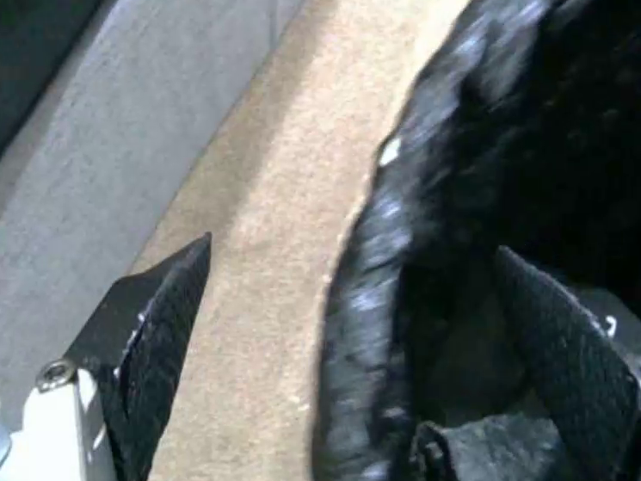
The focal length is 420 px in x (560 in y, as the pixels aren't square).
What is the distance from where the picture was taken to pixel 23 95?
0.233 meters

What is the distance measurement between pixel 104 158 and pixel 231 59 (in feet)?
0.514

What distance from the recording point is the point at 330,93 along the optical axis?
46.4cm

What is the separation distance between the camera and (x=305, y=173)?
16.95 inches

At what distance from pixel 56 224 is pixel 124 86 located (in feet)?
0.284

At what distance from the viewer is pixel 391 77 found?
46.5cm

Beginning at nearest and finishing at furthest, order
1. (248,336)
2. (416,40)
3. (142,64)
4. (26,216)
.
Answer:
(26,216) → (142,64) → (248,336) → (416,40)

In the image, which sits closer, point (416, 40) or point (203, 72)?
point (203, 72)

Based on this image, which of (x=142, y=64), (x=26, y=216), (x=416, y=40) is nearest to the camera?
(x=26, y=216)

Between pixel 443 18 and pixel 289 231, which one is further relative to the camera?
pixel 443 18

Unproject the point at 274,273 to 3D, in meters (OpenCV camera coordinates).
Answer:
(-0.043, 0.023, 0.395)

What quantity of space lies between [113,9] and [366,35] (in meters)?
0.293

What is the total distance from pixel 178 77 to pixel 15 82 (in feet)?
0.464

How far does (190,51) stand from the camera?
35.8 cm

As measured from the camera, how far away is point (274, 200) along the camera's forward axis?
16.62 inches

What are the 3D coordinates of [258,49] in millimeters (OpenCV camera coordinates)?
(-66, -153, 455)

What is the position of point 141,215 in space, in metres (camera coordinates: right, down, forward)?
(-0.157, -0.016, 0.366)

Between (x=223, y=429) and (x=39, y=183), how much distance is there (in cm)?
19.6

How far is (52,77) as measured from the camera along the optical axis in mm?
247

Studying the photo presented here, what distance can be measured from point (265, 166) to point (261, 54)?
3.90 inches

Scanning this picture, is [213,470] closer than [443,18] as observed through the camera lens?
Yes

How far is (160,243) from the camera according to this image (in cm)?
40.6

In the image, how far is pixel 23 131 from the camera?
24.3cm
